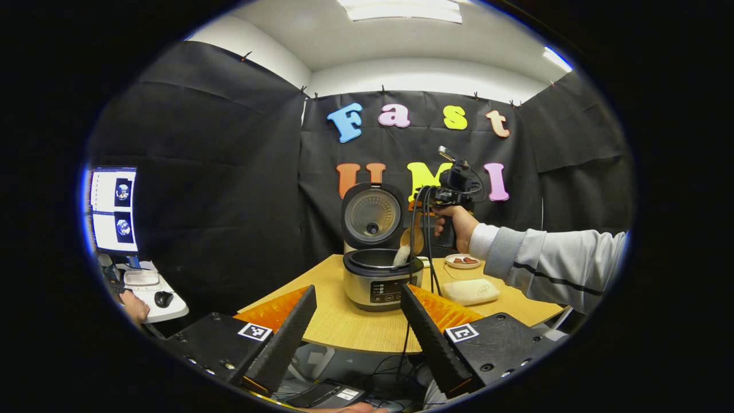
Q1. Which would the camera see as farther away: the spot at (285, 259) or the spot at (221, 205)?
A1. The more distant is the spot at (285, 259).

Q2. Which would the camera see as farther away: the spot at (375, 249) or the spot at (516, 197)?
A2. The more distant is the spot at (516, 197).

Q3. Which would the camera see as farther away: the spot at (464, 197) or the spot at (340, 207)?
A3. The more distant is the spot at (340, 207).

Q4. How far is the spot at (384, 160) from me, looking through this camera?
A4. The camera is 110.7 cm from the spot at (384, 160).

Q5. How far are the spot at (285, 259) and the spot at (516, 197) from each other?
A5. It's about 155.5 cm.

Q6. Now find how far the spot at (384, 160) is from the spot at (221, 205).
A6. That's roughly 98.6 cm.

